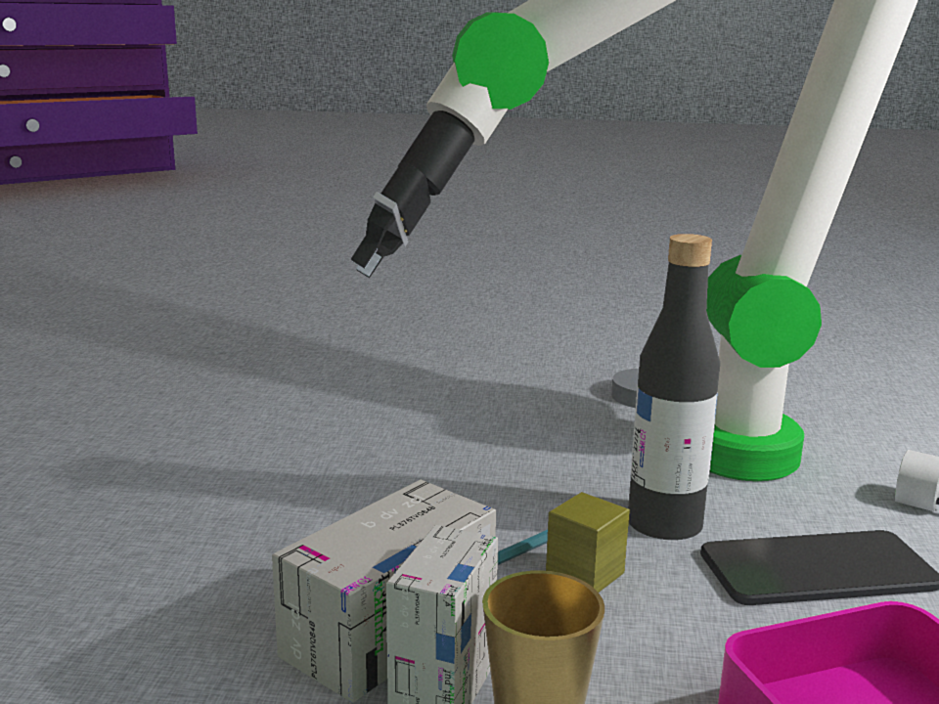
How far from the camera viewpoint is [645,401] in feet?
2.448

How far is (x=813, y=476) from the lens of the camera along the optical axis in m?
0.876

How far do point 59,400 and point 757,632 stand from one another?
2.424 ft

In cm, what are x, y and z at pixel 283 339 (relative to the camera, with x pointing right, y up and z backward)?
(-22.7, 1.5, -120.8)

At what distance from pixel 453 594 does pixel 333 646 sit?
0.318ft

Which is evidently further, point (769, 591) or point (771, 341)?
point (771, 341)

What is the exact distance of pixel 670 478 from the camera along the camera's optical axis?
29.54 inches

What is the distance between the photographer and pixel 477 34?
816 millimetres

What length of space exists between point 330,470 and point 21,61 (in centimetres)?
167.5

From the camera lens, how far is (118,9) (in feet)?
6.973

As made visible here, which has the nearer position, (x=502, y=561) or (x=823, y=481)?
(x=502, y=561)

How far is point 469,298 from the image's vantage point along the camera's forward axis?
4.561 feet

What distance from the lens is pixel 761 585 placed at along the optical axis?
69.4 cm

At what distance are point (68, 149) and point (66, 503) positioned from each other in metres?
1.643

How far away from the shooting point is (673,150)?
288.8 cm

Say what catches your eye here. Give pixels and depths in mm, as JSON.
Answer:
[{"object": "block", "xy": [588, 540], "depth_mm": 680}]

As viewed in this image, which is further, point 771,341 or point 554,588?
point 771,341

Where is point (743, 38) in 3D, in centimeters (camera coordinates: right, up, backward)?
(96.1, 109.9, -347.6)
